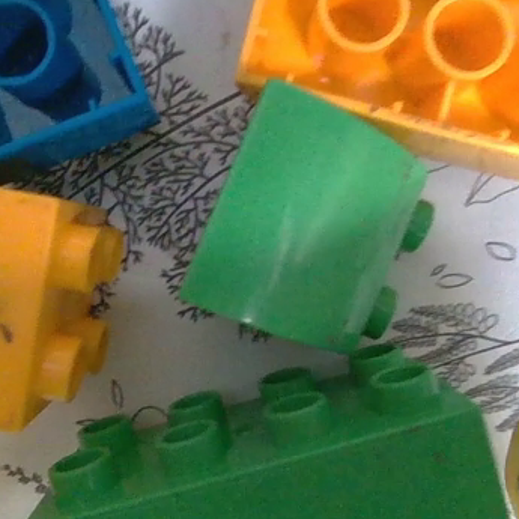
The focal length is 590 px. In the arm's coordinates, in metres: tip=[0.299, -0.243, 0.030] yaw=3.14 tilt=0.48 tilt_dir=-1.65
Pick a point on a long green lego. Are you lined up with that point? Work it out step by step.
Long green lego: at (259, 503)
Spot straight below the gripper: (245, 454)
Gap right in the picture: about 0.001 m
Gap up in the picture: about -0.001 m
Picture right, in the arm's axes = (cos(yaw), sin(yaw)) = (cos(3.14), sin(3.14)) = (-1.000, 0.002)
Picture up, in the arm's axes = (-sin(yaw), cos(yaw)) = (-0.002, -1.000)
Move = gap right * picture right + gap up * picture up = 0.001 * (-1.000, 0.002) + (-0.001) * (-0.002, -1.000) = (-0.001, 0.001) m
Goal = tip + move = (0.299, -0.243) + (-0.001, 0.001) = (0.298, -0.242) m
Distance to move = sqrt((-0.001)^2 + 0.001^2) = 0.001 m
Lined up (within 0.02 m)? 0.001 < 0.02, so yes
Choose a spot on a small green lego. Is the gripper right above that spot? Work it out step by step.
Small green lego: at (304, 217)
Spot straight below the gripper: (245, 454)
Gap right in the picture: about 0.008 m
Gap up in the picture: about 0.036 m
Picture right, in the arm's axes = (cos(yaw), sin(yaw)) = (cos(3.14), sin(3.14)) = (-1.000, 0.002)
Picture up, in the arm's axes = (-sin(yaw), cos(yaw)) = (-0.002, -1.000)
Move = gap right * picture right + gap up * picture up = 0.008 * (-1.000, 0.002) + 0.036 * (-0.002, -1.000) = (-0.008, -0.036) m
Goal = tip + move = (0.299, -0.243) + (-0.008, -0.036) = (0.291, -0.279) m
Distance to move = sqrt((-0.008)^2 + (-0.036)^2) = 0.037 m
Lined up (within 0.02 m)? 0.037 >= 0.02, so no
